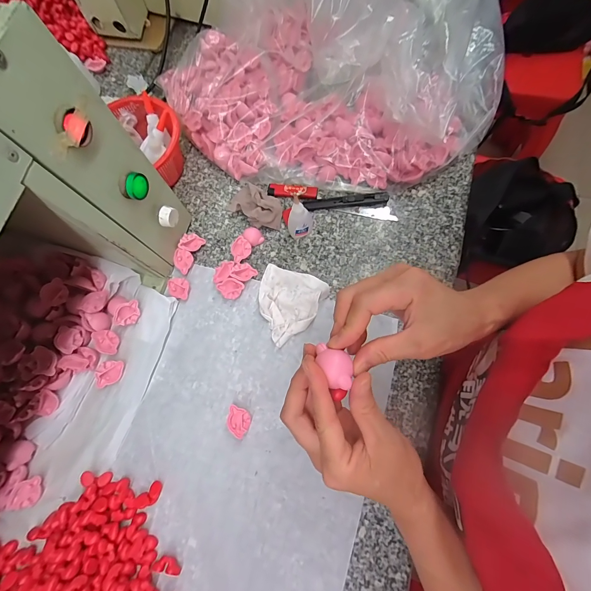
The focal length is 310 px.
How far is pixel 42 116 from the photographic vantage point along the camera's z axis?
0.236 meters

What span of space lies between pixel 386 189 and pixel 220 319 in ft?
1.006

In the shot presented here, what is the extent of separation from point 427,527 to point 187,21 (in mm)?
851

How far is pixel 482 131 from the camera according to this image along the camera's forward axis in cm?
45.6

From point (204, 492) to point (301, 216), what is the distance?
0.358 m

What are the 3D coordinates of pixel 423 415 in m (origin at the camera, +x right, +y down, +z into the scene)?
(0.154, 0.144, 0.372)

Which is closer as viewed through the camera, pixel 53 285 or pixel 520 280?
pixel 520 280

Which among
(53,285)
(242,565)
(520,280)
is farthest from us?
(53,285)

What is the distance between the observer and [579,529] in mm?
163

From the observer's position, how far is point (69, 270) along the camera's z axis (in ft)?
1.351

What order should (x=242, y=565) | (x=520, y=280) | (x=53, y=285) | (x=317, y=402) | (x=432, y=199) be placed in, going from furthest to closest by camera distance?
(x=432, y=199), (x=53, y=285), (x=242, y=565), (x=520, y=280), (x=317, y=402)

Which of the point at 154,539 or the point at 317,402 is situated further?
the point at 154,539

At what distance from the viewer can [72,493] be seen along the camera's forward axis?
1.215ft

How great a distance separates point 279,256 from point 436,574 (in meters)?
0.371

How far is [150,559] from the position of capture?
1.135 ft

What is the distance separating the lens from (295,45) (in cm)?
50.1

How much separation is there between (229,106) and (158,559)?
589mm

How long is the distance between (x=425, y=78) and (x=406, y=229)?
0.643 feet

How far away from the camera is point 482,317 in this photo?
0.236 meters

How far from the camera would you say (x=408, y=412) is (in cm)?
37.5

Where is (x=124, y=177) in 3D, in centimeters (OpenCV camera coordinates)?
(-17.7, -12.2, 32.1)

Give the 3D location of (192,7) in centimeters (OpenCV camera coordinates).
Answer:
(-18.9, -52.8, 57.1)

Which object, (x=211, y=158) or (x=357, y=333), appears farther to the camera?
(x=211, y=158)
